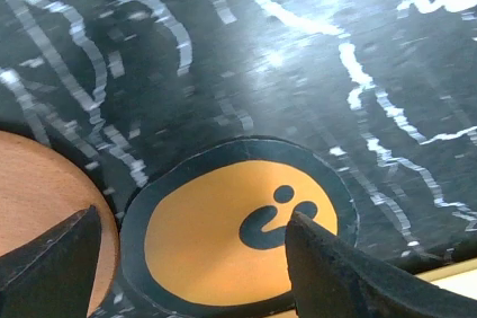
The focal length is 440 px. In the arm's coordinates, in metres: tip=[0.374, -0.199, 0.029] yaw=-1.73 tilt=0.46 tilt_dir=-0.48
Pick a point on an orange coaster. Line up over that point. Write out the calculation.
Orange coaster: at (232, 237)
Where the gripper would land: (185, 199)
Offset right in the image ≈ 0.017 m
Offset up in the image ≈ -0.019 m
Image right, in the arm's axes = (cos(yaw), sin(yaw)) = (cos(-1.73), sin(-1.73)) = (-0.159, -0.987)
Image up, in the arm's axes = (-sin(yaw), cos(yaw)) = (0.987, -0.159)
Move = offset right * image right + offset up * image up = 0.017 * (-0.159, -0.987) + (-0.019) * (0.987, -0.159) = (-0.021, -0.014) m
Target = tip + move = (0.374, -0.199) + (-0.021, -0.014) = (0.353, -0.213) m
Distance to move = sqrt((-0.021)^2 + (-0.014)^2) = 0.025 m
Lined up already (within 0.02 m)? 0.025 >= 0.02, so no
